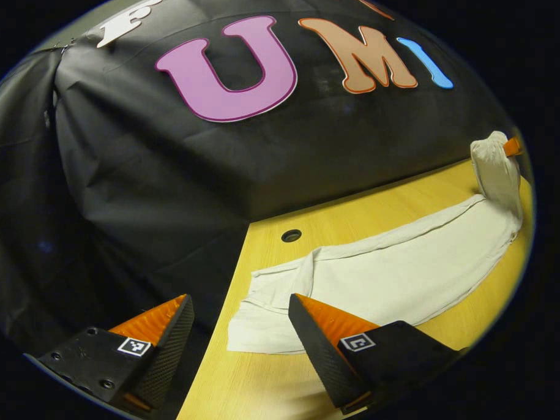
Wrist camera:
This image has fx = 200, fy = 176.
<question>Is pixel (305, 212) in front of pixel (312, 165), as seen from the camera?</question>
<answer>no</answer>
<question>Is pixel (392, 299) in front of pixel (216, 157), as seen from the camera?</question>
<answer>yes</answer>
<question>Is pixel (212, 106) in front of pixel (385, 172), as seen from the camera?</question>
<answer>yes</answer>
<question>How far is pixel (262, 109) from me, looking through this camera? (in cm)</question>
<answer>approx. 38.5 centimetres</answer>
